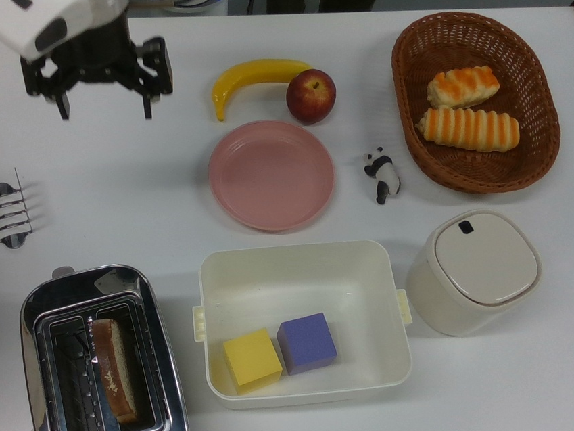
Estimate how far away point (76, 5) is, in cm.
48.9
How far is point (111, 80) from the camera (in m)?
0.628
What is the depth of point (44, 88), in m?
0.640
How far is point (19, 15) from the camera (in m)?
0.484
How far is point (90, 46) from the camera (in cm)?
54.8
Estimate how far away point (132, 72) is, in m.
0.635
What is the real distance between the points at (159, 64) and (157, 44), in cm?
1.9
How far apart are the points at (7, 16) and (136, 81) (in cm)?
16.7
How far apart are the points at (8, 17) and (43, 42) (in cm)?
3.1
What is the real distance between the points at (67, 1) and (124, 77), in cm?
13.8
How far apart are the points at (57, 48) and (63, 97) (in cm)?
10.3
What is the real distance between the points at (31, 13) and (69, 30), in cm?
3.4
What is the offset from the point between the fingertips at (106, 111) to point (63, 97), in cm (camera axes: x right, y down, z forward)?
-4.1, -0.9, -3.0
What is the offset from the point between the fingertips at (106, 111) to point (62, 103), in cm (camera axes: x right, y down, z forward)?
-4.1, -0.2, -3.1
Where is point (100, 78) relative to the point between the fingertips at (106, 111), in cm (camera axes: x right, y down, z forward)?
0.8, -2.0, -6.6
